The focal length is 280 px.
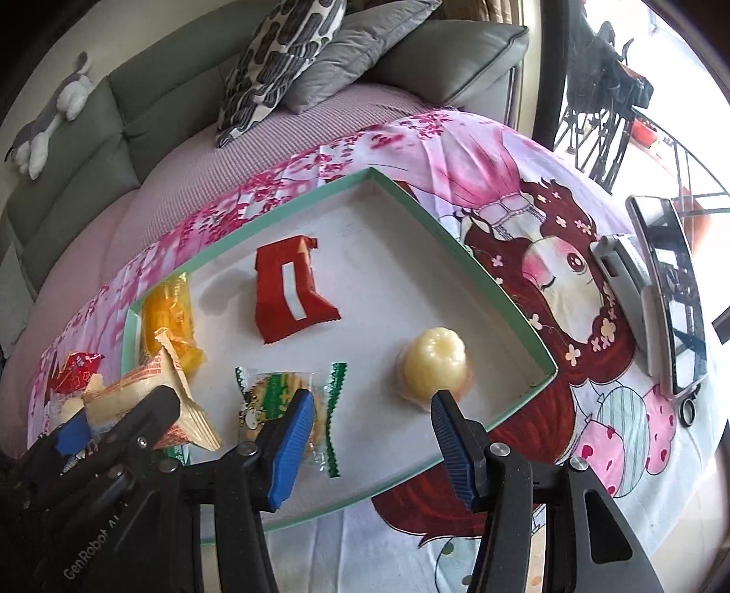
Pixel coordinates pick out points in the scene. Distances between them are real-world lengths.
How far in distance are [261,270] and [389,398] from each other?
12.8cm

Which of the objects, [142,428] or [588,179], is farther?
[588,179]

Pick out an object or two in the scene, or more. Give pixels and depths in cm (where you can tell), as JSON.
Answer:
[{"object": "green-striped biscuit pack", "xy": [283, 406]}, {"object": "phone", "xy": [671, 292]}, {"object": "pale jelly cup", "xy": [434, 365], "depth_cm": 13.4}]

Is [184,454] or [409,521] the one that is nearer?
[409,521]

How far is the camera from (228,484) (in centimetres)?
6.1

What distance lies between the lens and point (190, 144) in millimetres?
506

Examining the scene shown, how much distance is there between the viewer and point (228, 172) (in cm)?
36.0

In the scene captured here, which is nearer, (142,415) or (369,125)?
(142,415)

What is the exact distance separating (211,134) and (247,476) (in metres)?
0.711

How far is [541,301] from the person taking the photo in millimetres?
173

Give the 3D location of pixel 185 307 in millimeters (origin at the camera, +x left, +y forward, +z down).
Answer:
(157, 203, -12)

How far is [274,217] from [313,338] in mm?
124

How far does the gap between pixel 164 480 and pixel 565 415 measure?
7.80 inches

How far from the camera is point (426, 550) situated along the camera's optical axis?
115mm

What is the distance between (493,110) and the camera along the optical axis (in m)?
0.425

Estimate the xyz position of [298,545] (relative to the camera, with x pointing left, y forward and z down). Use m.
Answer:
(0.043, 0.127, 0.136)

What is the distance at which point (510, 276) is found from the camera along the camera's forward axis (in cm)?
18.6

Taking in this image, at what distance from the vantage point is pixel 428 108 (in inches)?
15.46
